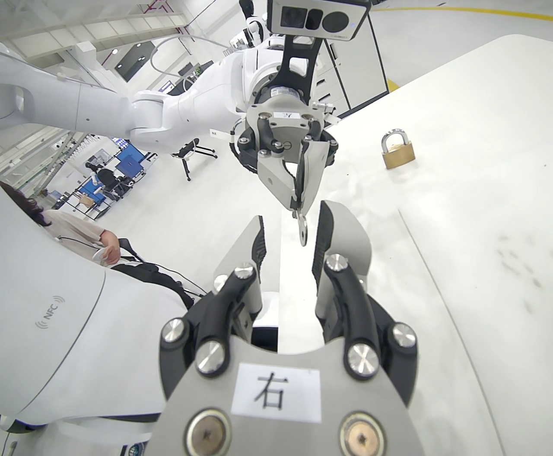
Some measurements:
What's the range from the camera to the spot at pixel (x=512, y=222)?
[A] 11.2 cm [B] 20.1 cm
Answer:
B
Is the separation between the brass padlock at (x=398, y=151) and the camera under 14 cm?
[A] No [B] Yes
Answer:
A
Depth reading at the spot at pixel (x=467, y=92)?
[A] 35.0 cm [B] 54.3 cm
Answer:
A
Kindly provide the distance between the brass padlock at (x=398, y=151) and the spot at pixel (x=129, y=77).
[A] 710.9 cm [B] 322.6 cm [C] 217.3 cm [D] 478.9 cm
Answer:
A
